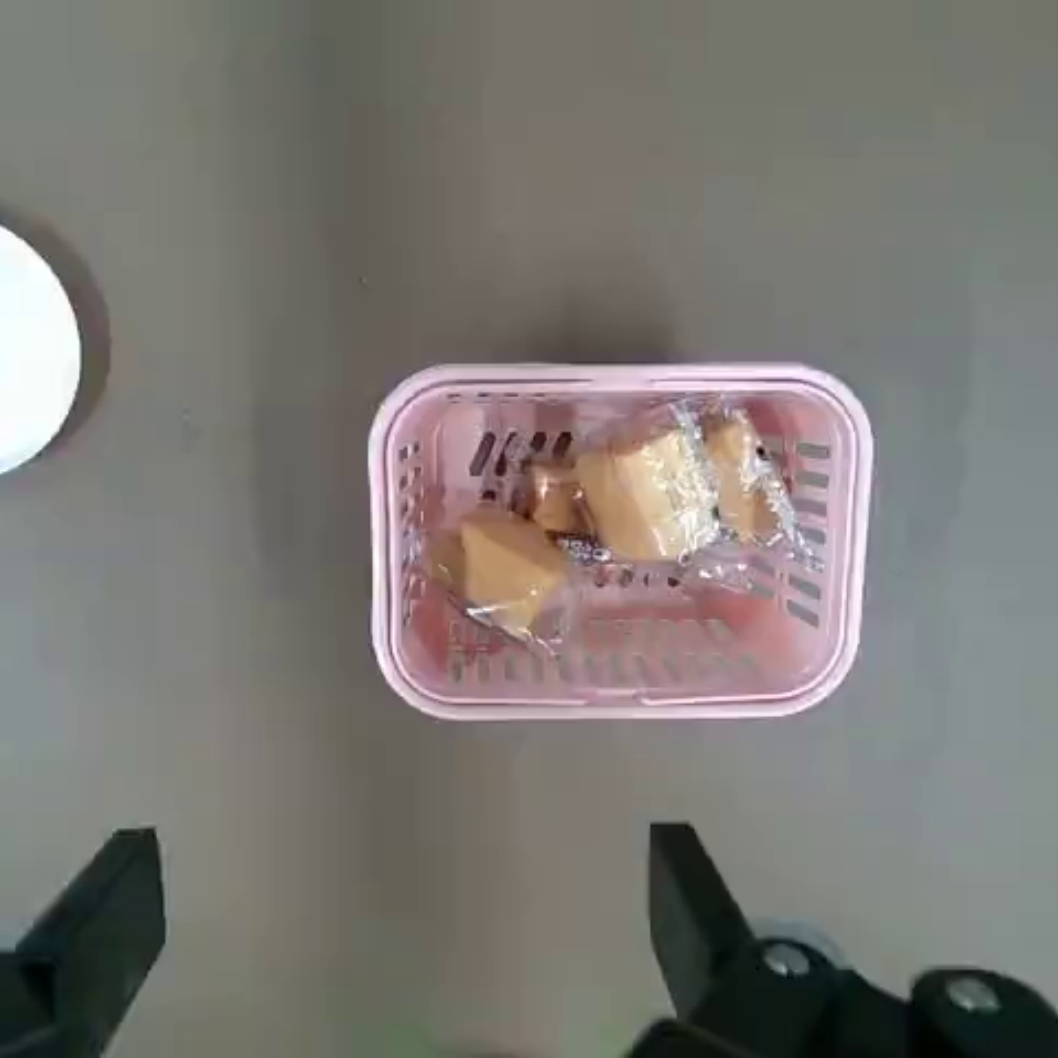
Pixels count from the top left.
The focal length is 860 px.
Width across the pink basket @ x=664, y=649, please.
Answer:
27.4 centimetres.
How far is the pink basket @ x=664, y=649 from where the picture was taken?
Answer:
57.5 centimetres.
